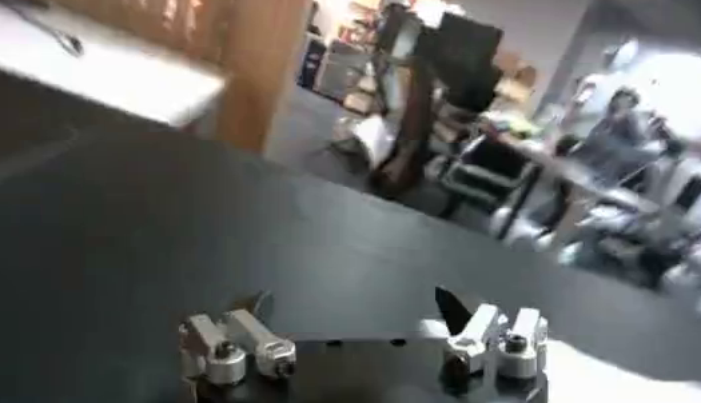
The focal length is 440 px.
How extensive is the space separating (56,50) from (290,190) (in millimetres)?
569

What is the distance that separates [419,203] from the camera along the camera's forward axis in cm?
171.3

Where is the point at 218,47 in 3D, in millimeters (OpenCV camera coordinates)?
(-379, -441, 1237)

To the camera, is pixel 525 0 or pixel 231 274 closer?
pixel 231 274

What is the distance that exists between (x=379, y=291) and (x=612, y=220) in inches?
87.00

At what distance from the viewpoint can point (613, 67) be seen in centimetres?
326.1

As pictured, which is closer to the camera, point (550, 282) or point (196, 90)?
point (550, 282)

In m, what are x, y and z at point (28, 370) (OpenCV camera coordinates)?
(-0.153, 0.080, 0.204)

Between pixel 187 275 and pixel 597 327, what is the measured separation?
421 millimetres

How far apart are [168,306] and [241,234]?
0.393 feet

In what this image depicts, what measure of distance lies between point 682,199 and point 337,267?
2181mm

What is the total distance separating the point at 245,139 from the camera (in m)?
1.11

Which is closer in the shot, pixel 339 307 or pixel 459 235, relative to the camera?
pixel 339 307

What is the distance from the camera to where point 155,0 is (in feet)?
3.92

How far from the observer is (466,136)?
8.230ft

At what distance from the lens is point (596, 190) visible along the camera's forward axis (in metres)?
1.71

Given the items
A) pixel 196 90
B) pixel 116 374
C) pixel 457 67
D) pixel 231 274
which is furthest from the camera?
pixel 457 67

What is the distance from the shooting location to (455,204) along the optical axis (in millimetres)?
1652

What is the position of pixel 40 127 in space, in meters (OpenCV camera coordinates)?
(-0.314, -0.075, 0.432)

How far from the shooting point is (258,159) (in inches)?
22.66

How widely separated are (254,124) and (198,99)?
11.14 inches

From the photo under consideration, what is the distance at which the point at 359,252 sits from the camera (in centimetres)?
43.8

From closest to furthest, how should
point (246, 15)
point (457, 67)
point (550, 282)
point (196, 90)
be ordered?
1. point (550, 282)
2. point (196, 90)
3. point (246, 15)
4. point (457, 67)
